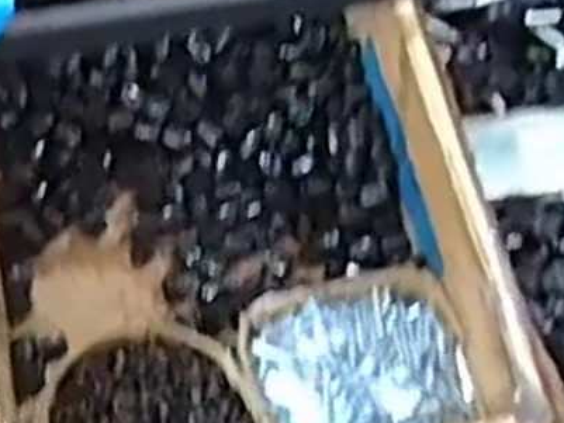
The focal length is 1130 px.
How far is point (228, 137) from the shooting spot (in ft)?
3.045

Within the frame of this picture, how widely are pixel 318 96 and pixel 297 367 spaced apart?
0.244m

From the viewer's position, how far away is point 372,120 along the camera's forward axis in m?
0.924

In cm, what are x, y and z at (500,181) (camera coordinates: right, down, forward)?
(16.7, -2.2, 89.1)

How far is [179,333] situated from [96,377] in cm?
6.9

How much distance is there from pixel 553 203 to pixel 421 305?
5.88 inches

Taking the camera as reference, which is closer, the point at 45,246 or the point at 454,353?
the point at 454,353

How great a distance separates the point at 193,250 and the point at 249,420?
0.182m

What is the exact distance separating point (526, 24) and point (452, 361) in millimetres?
295

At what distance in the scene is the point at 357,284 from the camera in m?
0.825

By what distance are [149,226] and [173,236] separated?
0.021m

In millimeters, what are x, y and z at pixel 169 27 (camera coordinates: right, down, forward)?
(-94, -153, 947)

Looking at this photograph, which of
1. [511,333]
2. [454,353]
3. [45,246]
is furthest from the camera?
[45,246]

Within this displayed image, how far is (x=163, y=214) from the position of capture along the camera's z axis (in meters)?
0.910

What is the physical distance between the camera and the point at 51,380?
75.8 cm

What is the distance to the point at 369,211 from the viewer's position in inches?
35.46

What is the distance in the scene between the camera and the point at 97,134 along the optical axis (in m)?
0.914

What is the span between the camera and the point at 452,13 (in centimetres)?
92.9

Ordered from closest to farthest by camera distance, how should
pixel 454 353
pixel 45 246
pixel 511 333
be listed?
pixel 511 333, pixel 454 353, pixel 45 246

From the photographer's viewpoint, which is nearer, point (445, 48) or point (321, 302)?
point (321, 302)

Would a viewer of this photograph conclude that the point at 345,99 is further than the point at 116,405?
Yes

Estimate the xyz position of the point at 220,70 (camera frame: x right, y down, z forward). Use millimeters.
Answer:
(-52, -116, 941)

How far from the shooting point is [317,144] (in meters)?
0.916
